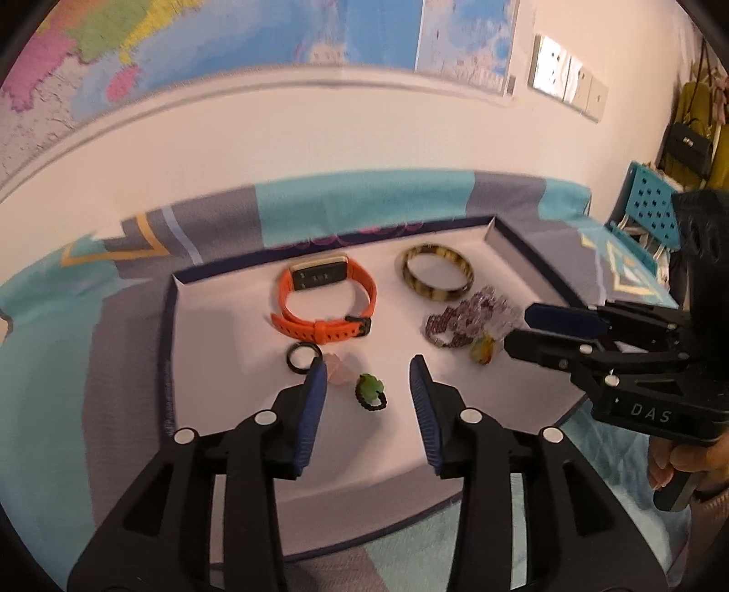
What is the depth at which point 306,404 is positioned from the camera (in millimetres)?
86

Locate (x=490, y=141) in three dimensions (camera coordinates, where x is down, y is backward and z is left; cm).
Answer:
(-19.6, -30.0, -16.0)

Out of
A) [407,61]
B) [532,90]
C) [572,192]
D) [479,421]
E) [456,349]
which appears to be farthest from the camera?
[572,192]

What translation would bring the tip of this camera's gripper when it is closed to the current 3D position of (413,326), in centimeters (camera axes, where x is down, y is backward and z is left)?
(-1.2, -6.0, -3.2)

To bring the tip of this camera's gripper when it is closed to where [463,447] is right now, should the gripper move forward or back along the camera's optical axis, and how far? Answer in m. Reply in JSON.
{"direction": "back", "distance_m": 0.066}

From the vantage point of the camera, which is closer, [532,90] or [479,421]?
[479,421]

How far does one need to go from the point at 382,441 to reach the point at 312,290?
11.7 cm

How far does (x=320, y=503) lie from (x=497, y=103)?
418mm

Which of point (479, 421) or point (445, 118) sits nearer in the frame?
point (479, 421)

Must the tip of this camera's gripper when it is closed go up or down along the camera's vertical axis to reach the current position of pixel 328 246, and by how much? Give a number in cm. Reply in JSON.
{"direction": "up", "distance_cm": 7.0}

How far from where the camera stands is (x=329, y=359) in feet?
0.53

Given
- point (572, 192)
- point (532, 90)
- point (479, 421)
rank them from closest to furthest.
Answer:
point (479, 421) → point (532, 90) → point (572, 192)

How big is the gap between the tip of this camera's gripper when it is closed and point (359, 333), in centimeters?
4.8

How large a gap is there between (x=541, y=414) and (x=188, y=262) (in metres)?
0.33

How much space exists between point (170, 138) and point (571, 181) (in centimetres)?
62.9

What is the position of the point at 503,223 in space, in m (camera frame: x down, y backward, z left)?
(-0.070, -0.251, -0.136)

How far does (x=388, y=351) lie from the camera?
17.5cm

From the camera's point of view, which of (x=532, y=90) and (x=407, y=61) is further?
(x=532, y=90)

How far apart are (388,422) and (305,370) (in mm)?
57

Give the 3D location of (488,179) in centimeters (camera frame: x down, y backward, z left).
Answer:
(-14.9, -32.2, -15.9)

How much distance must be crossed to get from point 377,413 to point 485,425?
87mm

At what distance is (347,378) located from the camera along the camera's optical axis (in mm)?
159

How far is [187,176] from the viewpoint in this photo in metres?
0.20

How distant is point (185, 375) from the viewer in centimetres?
14.0

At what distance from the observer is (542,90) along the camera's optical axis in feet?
0.84

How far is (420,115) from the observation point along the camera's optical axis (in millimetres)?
251

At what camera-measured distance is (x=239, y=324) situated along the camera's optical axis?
0.18 metres
